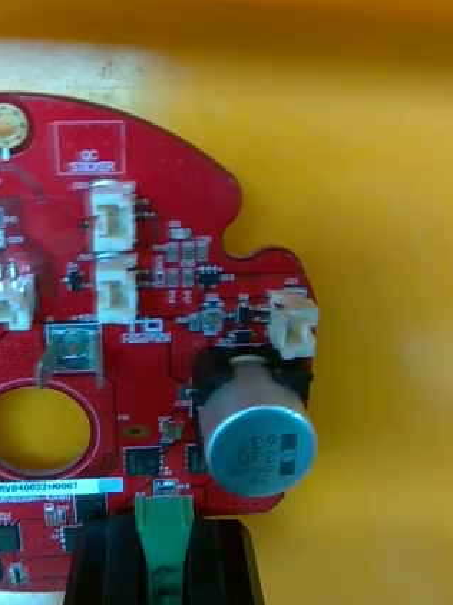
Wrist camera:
Which is nearer in depth, the surface at (217, 167) or the surface at (341, 432)?
The surface at (217, 167) is closer.

How far is the circuit board at pixel (52, 344) from me, looking through this camera in centimeters?
It's 8.9cm away.

dist the circuit board at pixel (52, 344) to the surface at (323, 466) in centimeters?
Around 5.6cm, point to point.

Work out how far the surface at (307, 506) is from the camera's viewpoint. In centimeters, please.
It's roughly 11.3cm from the lens.

